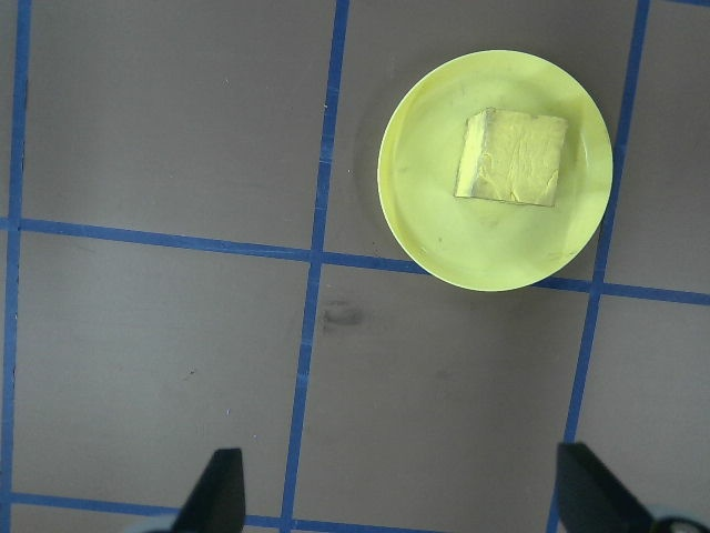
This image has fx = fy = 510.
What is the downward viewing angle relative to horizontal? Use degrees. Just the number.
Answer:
82
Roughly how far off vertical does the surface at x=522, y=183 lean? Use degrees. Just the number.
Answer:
89
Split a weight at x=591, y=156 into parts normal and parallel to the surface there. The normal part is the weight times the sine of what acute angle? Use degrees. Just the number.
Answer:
61
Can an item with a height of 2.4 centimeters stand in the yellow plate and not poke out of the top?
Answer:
no
